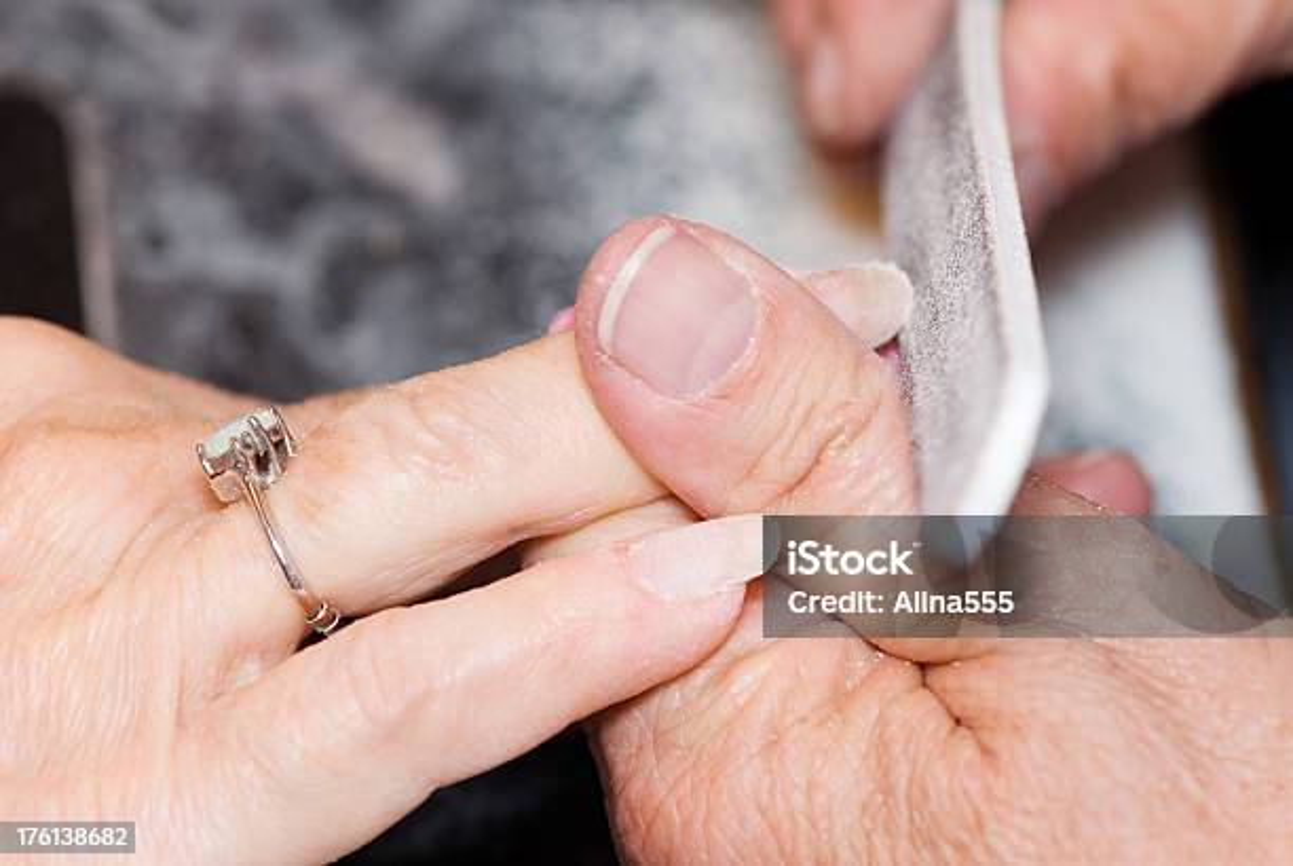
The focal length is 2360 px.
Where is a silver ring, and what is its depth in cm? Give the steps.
Pixel: (250, 480)
Edge pixels: (231, 421), (324, 634)
Size in pixels = √((324 - 231)² + (634 - 421)²) = 232 px
True size ≈ 2.1 cm
Distance = focal length · true size / size in pixels = 2360 · 2.1 / 232 = 21.4 cm
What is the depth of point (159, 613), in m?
0.212
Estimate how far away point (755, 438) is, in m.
0.208
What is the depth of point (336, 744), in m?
0.203
